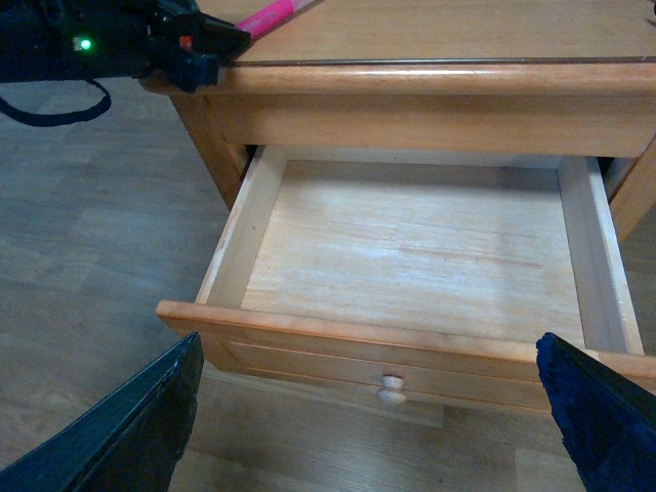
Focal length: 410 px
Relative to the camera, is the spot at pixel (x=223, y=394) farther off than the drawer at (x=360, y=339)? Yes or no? Yes
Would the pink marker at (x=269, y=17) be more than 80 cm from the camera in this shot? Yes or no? No
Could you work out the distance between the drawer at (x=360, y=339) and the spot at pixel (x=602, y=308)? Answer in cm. 21.0 cm
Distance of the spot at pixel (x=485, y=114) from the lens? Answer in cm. 33.1 cm
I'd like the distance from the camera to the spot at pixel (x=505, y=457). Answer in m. 0.577 m
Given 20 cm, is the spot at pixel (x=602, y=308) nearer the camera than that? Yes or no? No
